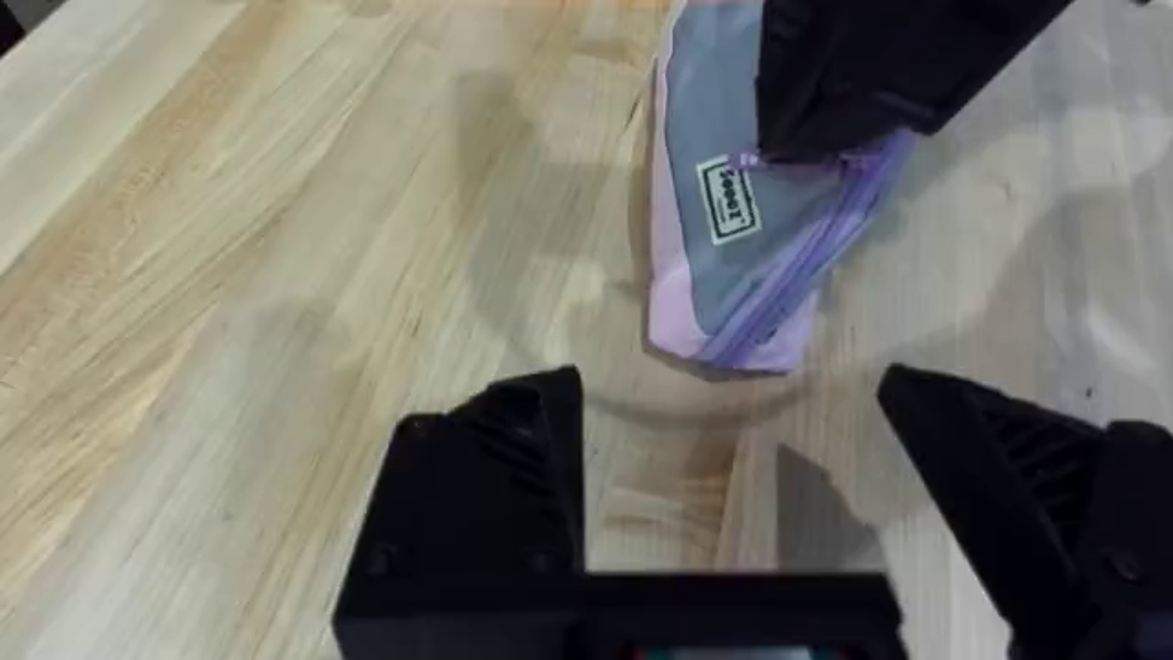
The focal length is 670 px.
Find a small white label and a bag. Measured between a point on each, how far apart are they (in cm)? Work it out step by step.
Small white label: at (726, 191), depth ~ 27.4 cm
Bag: at (756, 220), depth ~ 26.3 cm
Gap in the image plane ~ 1.7 cm
Depth gap = 27.4 - 26.3 = 1.1 cm
Total distance = sqrt(gap in the image plane**2 + depth gap**2) = sqrt(1.7**2 + 1.1**2) = 2.0 cm
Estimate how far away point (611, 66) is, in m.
0.383
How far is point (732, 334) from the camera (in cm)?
26.6
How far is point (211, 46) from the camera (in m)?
0.360
